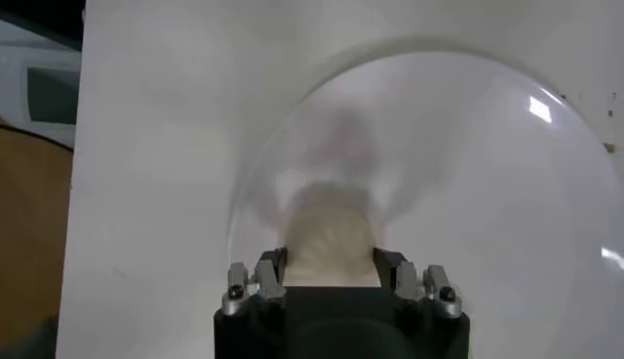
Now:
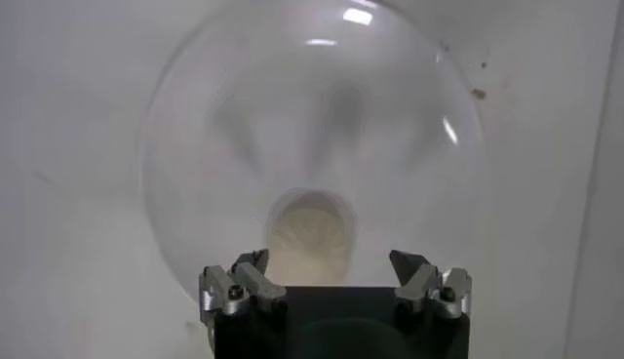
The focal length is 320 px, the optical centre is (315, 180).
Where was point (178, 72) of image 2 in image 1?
[269, 145]
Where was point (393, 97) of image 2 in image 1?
[513, 150]
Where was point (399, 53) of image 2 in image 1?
[518, 99]
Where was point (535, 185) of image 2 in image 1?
out of view
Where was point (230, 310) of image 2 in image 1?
on the gripper
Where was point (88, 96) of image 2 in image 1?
[169, 176]
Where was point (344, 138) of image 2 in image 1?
[457, 203]
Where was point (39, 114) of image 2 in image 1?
[120, 200]
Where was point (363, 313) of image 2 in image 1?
on the gripper
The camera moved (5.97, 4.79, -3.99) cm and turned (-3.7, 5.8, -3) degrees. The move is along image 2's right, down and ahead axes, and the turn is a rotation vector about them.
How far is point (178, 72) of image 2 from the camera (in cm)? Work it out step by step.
Match in image 1: (269, 145)
Lens distortion: small
With the camera's turn undone = (269, 145) rotated by (3.7, -5.8, 3) degrees = (237, 120)
Shift in x = 237 − 178 = 59 px
Pixels from centre = 237 − 315 = -78 px
Depth = (focal length × move right − pixels from centre × move ahead) / shift = (320 × 5.97 − (-78) × (-3.99)) / 59 = (1910.4 − 311.22) / 59 = 1599.18 / 59 = 27.1 cm
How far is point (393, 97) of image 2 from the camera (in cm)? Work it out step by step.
Match in image 1: (513, 150)
Lens distortion: small
With the camera's turn undone = (513, 150) rotated by (3.7, -5.8, 3) degrees = (474, 140)
Shift in x = 474 − 393 = 81 px
Pixels from centre = 474 − 315 = 159 px
Depth = (focal length × move right − pixels from centre × move ahead) / shift = (320 × 5.97 − 159 × (-3.99)) / 81 = (1910.4 − (-634.41)) / 81 = 2544.81 / 81 = 31.4 cm
